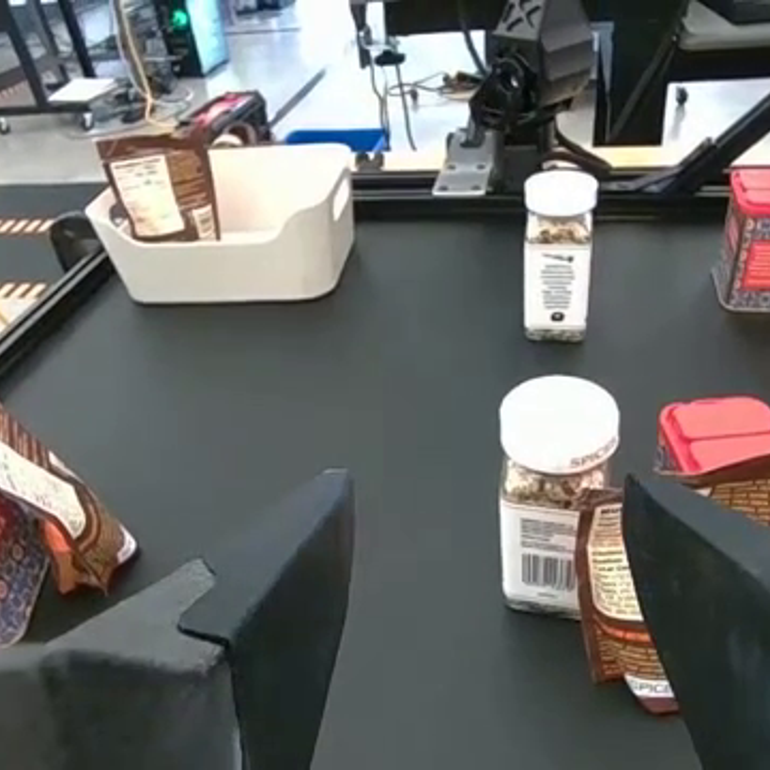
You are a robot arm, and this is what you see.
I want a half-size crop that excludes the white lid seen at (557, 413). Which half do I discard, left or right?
right
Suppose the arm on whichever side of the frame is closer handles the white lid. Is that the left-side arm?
no
